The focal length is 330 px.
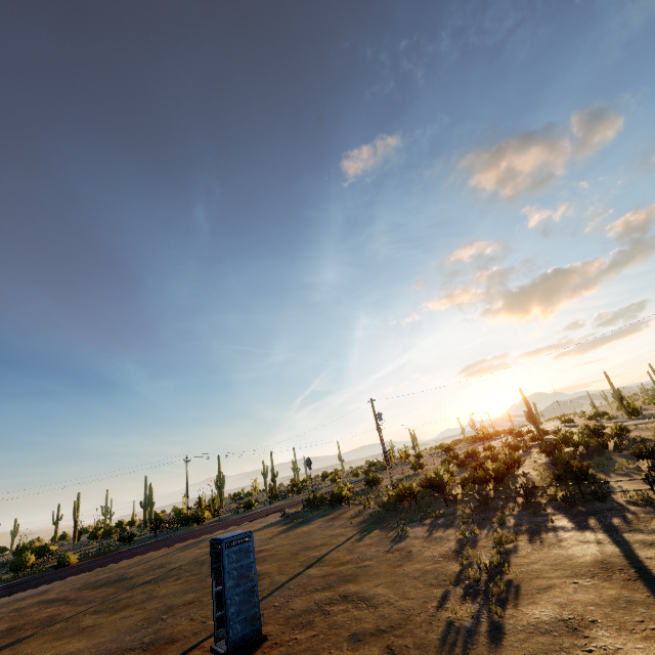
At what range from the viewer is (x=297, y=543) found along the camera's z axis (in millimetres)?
19734

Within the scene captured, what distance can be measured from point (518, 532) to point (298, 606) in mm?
9282

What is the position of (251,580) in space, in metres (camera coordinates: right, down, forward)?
(-2.23, 7.40, 9.57)

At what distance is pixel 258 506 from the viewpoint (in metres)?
48.4

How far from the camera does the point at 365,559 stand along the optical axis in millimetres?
14375

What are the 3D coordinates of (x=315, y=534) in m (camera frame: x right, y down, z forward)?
(-0.76, 13.34, 21.08)

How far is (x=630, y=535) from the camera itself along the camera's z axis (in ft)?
35.5

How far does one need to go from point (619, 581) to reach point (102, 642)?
53.9 ft

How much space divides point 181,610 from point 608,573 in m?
14.7

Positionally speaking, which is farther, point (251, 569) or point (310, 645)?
point (251, 569)

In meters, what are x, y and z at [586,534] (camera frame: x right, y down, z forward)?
(9.25, 7.39, 11.67)

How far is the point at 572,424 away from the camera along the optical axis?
7975cm

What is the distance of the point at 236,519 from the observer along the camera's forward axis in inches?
1467

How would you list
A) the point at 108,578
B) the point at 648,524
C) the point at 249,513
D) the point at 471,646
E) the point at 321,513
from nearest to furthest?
1. the point at 471,646
2. the point at 648,524
3. the point at 108,578
4. the point at 321,513
5. the point at 249,513

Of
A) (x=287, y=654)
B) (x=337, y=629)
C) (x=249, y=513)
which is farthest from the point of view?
(x=249, y=513)

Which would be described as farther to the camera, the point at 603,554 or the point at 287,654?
the point at 603,554

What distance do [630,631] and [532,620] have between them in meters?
1.75

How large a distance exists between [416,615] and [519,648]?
291 cm

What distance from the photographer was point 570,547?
10961 mm

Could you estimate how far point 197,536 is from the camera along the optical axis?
2998 centimetres

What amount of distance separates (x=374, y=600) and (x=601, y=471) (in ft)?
64.9

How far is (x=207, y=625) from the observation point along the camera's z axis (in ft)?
36.1
